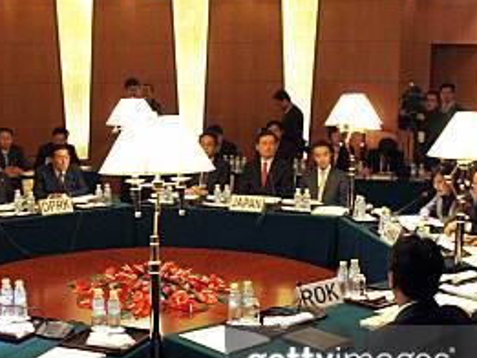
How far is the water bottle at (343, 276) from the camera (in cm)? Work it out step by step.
Edges: (342, 260), (343, 297)
Real size ~ 18.3 cm
Size in pixels = sqrt((343 - 342)**2 + (297 - 260)**2) = 37 px
Focal length ~ 850 px
Distance = focal length * real size / size in pixels = 850 * 18.3 / 37 = 420.4 cm
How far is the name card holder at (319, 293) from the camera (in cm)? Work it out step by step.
Edges: (296, 299), (339, 290)
Real size ~ 21.0 cm
Size in pixels = sqrt((339 - 296)**2 + (299 - 290)**2) = 44 px
Distance = focal length * real size / size in pixels = 850 * 21.0 / 44 = 405.7 cm
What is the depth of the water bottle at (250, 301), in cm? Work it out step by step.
Edges: (251, 280), (251, 323)
Real size ~ 19.2 cm
Size in pixels = 323 - 280 = 43 px
Distance = focal length * real size / size in pixels = 850 * 19.2 / 43 = 379.5 cm
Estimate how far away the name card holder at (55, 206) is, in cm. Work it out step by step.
Edges: (37, 205), (73, 203)
Real size ~ 28.3 cm
Size in pixels = sqrt((73 - 37)**2 + (205 - 203)**2) = 36 px
Distance = focal length * real size / size in pixels = 850 * 28.3 / 36 = 668.2 cm
